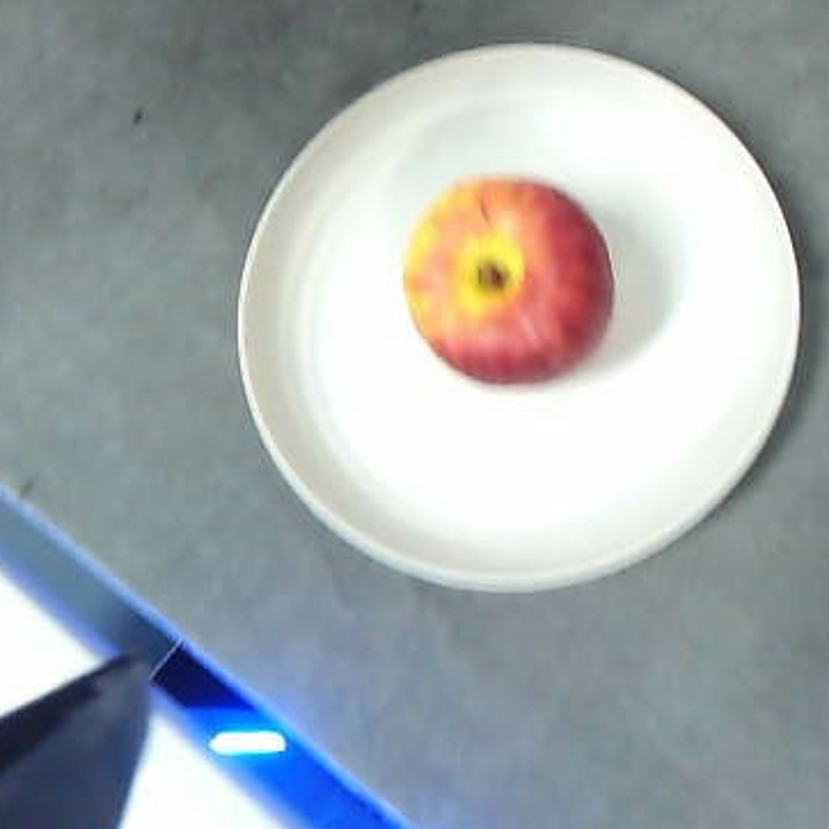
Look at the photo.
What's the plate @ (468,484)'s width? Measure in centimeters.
20.2 centimeters
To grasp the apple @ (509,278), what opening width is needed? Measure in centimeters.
6.9 centimeters
